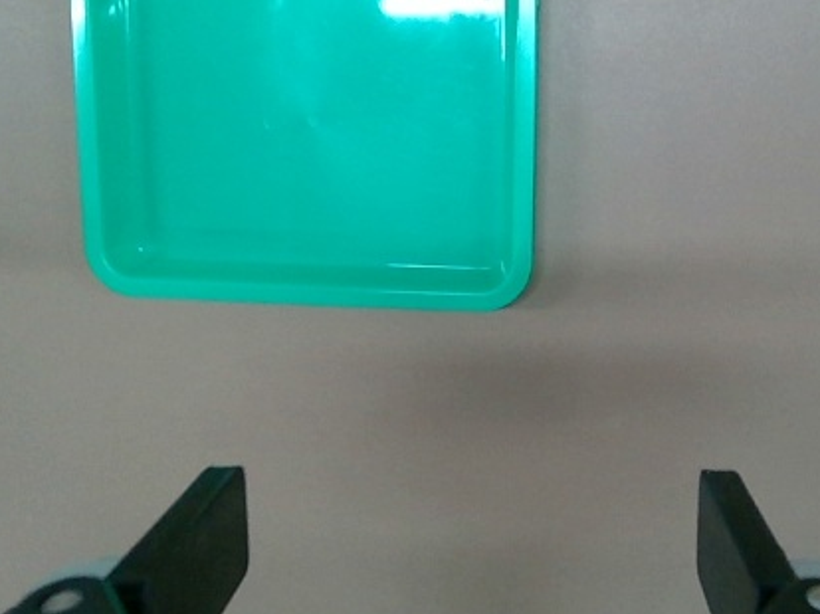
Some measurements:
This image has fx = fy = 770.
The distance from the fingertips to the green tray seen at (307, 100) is 44.7cm.
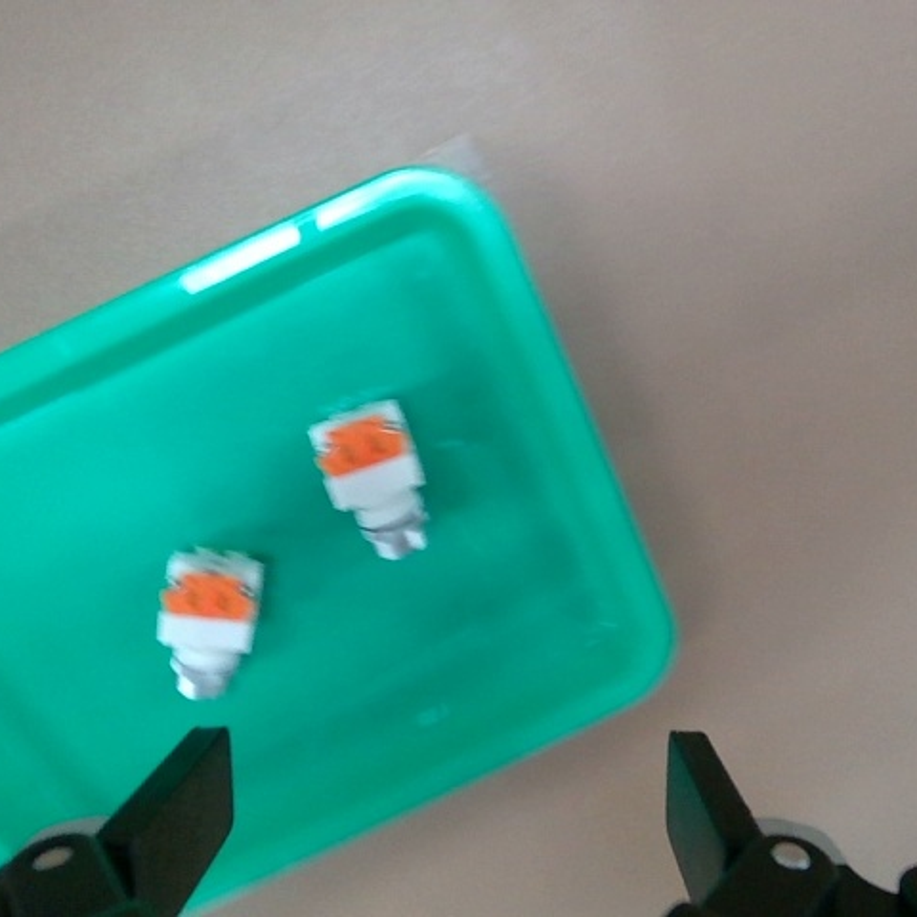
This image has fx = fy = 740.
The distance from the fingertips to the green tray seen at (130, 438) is 22.1cm.
